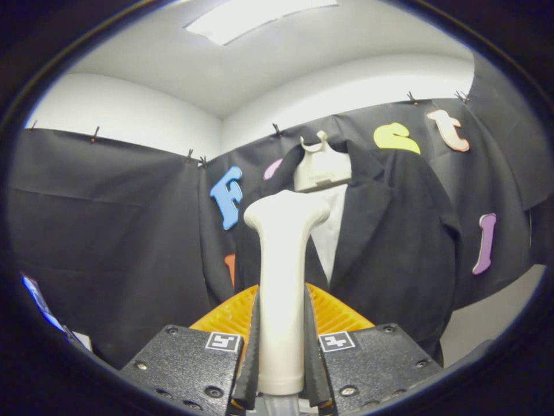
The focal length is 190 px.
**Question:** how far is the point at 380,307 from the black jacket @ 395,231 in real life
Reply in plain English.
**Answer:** Taking depth into account, the black jacket @ 395,231 and the point at 380,307 are 13.5 cm apart.

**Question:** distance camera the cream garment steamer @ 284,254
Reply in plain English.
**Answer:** Measured from the camera, the cream garment steamer @ 284,254 is 13.3 cm away.

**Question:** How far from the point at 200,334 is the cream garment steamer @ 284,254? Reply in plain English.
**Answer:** Going straight from the cream garment steamer @ 284,254 to the point at 200,334 covers 8.8 cm.

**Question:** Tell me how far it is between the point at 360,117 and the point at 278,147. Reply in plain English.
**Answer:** The actual distance between the point at 360,117 and the point at 278,147 is close to 49.1 cm.

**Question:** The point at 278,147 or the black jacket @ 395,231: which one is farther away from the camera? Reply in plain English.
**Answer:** Of the point at 278,147 and the black jacket @ 395,231, the more remote from the camera is the point at 278,147.

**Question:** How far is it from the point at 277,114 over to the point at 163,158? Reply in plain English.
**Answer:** Straight-line distance, the point at 277,114 to the point at 163,158: 103.6 cm.

